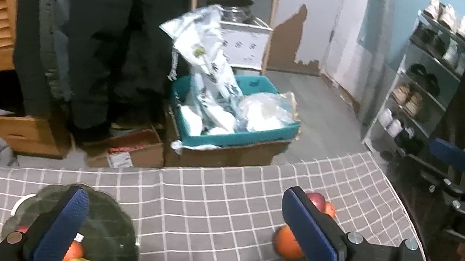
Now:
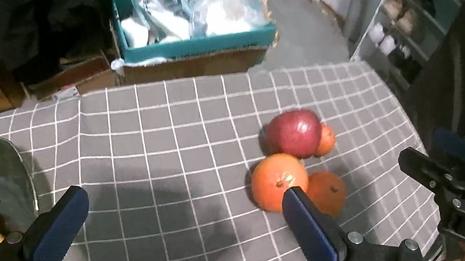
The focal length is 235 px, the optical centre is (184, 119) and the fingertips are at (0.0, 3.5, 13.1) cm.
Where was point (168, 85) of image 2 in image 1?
[224, 170]
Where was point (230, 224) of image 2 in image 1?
out of view
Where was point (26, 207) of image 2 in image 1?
[110, 243]
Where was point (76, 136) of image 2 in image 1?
[160, 199]
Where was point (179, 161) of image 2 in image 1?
[229, 223]
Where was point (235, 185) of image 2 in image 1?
[265, 241]
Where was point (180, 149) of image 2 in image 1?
[230, 215]
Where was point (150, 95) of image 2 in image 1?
[212, 176]
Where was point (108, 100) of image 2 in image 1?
[182, 176]
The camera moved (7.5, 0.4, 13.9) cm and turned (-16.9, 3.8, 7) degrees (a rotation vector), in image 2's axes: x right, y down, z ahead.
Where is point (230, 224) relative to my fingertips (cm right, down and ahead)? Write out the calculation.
Match in image 1: out of view, so can't triangulate
Depth: about 24.4 cm
Right of the camera: about 5.2 cm
Down from the camera: about 11.9 cm
Offset = (right, down, depth) - fingertips = (5.2, 11.9, 24.4) - (0.0, 3.5, 13.1) = (5.2, 8.4, 11.3) cm
Would the fingertips close on that exact spot? no
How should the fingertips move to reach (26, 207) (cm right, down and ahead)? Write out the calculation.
Match in image 1: (110, 243)
Lens distortion: too large to triangulate
Depth: about 22.9 cm
Right of the camera: about -19.5 cm
Down from the camera: about 10.9 cm
Offset = (right, down, depth) - fingertips = (-19.5, 10.9, 22.9) - (0.0, 3.5, 13.1) = (-19.5, 7.4, 9.8) cm
Would the fingertips close on that exact spot? no
